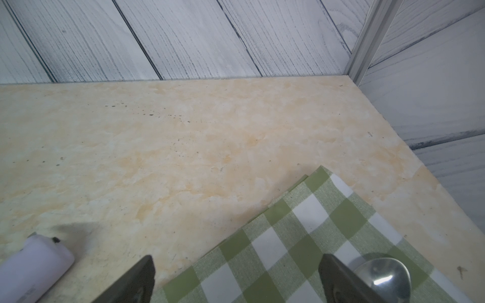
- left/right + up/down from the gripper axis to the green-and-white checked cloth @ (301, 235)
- The alignment correction needed for the green-and-white checked cloth @ (301, 235) in the gripper's own frame is 0.053 meters to the right and 0.033 meters down.
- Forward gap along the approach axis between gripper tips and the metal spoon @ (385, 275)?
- Close to 0.015 meters.
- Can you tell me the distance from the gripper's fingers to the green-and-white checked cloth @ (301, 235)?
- Around 0.076 meters to the green-and-white checked cloth @ (301, 235).
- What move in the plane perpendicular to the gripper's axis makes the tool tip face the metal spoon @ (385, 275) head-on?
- The offset is 0.107 meters to the right and 0.038 meters down.
